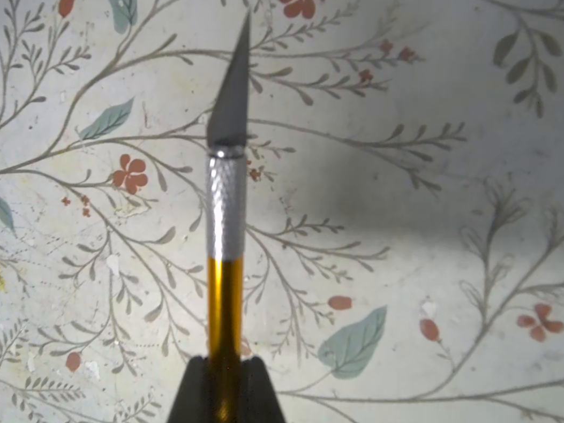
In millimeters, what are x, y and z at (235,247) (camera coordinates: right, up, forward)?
(-10, -7, 74)

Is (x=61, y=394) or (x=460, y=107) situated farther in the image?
(x=61, y=394)

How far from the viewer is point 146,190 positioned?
14.1 centimetres

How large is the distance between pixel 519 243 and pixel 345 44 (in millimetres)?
82

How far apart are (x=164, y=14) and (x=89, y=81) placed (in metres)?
0.041

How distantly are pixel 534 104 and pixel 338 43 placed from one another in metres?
0.061

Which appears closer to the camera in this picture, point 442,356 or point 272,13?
point 272,13

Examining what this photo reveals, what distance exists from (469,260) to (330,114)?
0.065m

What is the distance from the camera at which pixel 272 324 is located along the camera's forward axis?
149 mm

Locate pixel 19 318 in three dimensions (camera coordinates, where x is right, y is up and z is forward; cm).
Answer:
(-13.0, -5.0, 16.6)

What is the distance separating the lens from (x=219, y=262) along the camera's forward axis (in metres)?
0.075

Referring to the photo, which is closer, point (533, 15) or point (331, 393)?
point (533, 15)

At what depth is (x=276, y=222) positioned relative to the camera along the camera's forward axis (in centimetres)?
13.8

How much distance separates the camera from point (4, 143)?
0.144m

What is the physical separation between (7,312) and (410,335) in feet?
0.600

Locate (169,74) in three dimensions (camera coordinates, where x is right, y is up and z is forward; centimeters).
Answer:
(-4.3, 4.9, 12.8)

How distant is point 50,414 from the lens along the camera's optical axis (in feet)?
0.584

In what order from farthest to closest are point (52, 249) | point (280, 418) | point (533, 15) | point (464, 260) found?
1. point (52, 249)
2. point (464, 260)
3. point (533, 15)
4. point (280, 418)

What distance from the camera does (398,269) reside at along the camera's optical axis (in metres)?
0.137

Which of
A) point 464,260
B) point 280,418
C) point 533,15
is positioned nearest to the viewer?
point 280,418

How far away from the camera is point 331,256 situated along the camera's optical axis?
139 millimetres

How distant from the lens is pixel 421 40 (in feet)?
0.384
